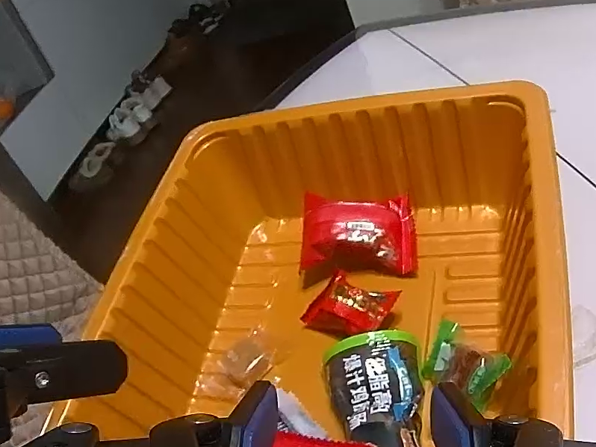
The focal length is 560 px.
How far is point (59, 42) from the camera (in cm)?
189.8
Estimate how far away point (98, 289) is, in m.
0.921
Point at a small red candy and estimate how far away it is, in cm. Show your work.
Position in the image: (348, 234)
Edge pixels: (302, 232), (415, 236)
Size in the image = √((415 − 302)² + (236 − 232)²) = 113 px
Real size ≈ 6.1 cm
Depth = focal length × real size ÷ size in the image = 560 × 6.1 ÷ 113 = 30.2 cm
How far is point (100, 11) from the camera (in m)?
2.111
